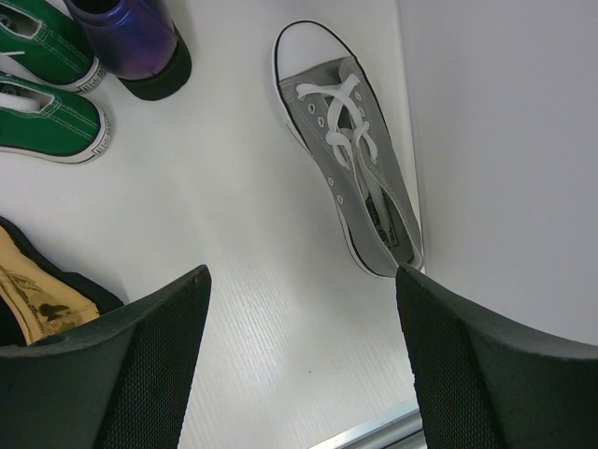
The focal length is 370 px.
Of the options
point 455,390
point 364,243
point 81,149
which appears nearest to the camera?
point 455,390

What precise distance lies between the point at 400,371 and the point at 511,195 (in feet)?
0.662

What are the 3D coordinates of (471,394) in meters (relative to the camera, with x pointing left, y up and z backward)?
(-0.037, -0.037, -0.080)

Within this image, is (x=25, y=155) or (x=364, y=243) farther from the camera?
(x=25, y=155)

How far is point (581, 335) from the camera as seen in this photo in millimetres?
341

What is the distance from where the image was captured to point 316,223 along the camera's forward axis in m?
0.355

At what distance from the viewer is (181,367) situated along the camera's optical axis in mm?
114

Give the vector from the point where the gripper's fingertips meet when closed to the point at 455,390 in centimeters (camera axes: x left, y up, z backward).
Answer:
(-3.8, -2.1, 6.1)

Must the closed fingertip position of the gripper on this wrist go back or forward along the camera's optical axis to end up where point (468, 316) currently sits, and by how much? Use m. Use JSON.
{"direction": "back", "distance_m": 0.060}

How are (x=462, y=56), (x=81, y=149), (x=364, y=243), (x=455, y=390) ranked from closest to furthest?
(x=455, y=390) → (x=364, y=243) → (x=81, y=149) → (x=462, y=56)

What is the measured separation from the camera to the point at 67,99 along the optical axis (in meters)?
0.312

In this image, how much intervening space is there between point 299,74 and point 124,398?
298mm

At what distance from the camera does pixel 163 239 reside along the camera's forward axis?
35.6 centimetres

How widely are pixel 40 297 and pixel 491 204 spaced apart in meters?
0.406

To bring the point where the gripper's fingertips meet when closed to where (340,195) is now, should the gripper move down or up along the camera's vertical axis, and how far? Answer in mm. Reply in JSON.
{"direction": "up", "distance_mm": 44}

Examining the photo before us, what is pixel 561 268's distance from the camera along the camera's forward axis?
348mm

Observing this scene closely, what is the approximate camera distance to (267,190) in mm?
359

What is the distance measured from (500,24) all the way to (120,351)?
0.447 meters

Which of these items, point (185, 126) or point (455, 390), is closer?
point (455, 390)

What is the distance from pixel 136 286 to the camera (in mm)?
352

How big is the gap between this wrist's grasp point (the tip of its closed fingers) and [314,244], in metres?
0.205

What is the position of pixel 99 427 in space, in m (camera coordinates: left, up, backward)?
(0.040, -0.039, -0.071)

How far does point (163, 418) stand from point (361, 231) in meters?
0.224

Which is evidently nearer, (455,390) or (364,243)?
(455,390)

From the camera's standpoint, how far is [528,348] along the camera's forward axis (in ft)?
0.217

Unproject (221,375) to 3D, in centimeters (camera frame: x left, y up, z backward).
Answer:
(7.7, -14.1, -34.3)

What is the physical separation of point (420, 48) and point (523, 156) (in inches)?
5.93
